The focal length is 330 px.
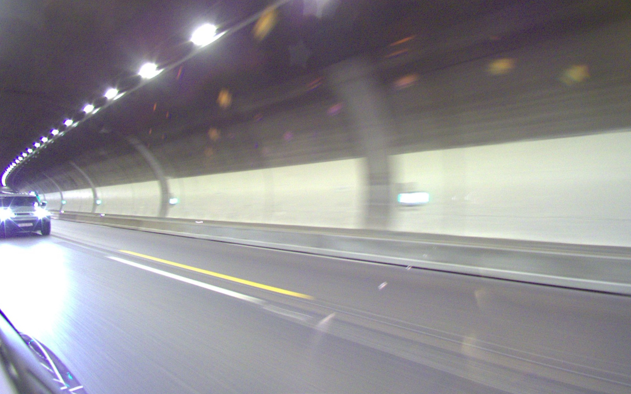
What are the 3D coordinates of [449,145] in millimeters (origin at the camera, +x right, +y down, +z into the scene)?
(4668, -1737, 11497)

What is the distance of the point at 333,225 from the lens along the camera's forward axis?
48.6ft

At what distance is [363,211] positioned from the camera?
14.0m

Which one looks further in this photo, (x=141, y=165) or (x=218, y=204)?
(x=141, y=165)

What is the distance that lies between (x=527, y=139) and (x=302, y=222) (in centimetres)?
975

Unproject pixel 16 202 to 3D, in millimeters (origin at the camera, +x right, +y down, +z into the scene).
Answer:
(-15701, 304, 17041)

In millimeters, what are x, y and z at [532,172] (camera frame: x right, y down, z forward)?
(6615, -715, 10148)

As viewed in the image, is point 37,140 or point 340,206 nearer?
point 340,206

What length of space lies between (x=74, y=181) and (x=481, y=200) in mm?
49080

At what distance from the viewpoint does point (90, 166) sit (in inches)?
1362

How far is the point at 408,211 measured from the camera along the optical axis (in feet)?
41.7

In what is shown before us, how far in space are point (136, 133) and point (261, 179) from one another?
11.2m

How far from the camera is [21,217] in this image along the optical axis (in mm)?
15308

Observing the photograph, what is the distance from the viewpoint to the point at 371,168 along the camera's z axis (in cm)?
1372

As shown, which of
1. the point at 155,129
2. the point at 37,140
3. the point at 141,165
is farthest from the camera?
the point at 37,140

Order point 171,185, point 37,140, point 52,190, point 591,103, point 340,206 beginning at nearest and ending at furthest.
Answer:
point 591,103 → point 340,206 → point 171,185 → point 37,140 → point 52,190

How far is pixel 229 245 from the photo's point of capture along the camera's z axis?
36.8 feet

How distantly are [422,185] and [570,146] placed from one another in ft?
14.6

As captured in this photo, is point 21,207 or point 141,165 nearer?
point 21,207

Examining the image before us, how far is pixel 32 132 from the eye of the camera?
2978cm

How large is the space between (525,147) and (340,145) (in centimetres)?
677

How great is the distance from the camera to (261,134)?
16594mm

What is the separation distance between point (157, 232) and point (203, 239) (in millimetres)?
3922
